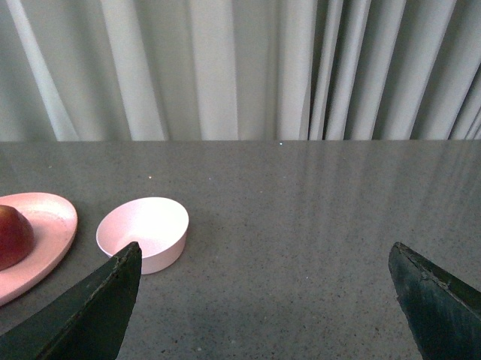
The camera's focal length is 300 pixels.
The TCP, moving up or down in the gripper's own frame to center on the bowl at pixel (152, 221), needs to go 0.207 meters down.
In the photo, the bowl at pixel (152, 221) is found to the left of the gripper.
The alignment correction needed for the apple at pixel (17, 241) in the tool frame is 0.297 meters left and 0.187 meters down.
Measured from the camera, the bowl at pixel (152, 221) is 0.452 meters away.
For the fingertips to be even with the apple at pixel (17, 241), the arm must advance 0.217 meters.
